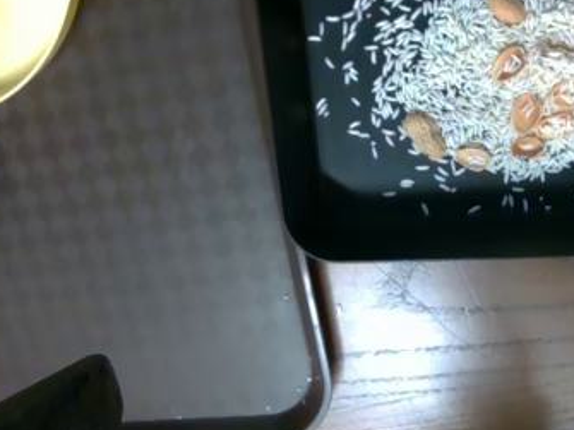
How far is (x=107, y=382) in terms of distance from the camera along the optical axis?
0.331 ft

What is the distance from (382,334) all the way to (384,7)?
0.589ft

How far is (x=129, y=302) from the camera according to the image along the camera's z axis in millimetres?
361

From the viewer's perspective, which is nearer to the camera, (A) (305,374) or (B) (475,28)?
(B) (475,28)

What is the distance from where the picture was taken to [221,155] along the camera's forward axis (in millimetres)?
314

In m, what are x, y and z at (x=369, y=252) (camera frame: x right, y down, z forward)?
(0.042, 0.019, 0.277)

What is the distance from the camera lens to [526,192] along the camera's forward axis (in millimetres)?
270

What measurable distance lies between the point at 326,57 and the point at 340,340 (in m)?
0.16

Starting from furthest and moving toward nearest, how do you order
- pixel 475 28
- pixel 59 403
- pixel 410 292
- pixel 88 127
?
pixel 88 127
pixel 410 292
pixel 475 28
pixel 59 403

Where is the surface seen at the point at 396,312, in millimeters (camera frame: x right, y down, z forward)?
(63, 56, 313)

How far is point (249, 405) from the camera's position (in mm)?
358

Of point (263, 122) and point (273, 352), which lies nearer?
point (263, 122)

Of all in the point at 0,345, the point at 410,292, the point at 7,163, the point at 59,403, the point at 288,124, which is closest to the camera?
the point at 59,403

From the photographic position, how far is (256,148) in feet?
1.01

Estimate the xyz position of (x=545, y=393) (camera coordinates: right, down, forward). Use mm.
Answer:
(148, 103, 301)

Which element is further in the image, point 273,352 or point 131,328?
point 131,328

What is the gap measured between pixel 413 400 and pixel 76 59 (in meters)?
0.27

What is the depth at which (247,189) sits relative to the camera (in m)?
0.32

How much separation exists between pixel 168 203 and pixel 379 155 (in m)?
0.12

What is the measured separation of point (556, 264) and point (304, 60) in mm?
171

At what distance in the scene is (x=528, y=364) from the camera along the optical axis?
0.30 meters

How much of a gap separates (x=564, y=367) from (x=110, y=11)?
31.4 centimetres

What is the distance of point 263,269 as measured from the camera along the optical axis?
0.33 m
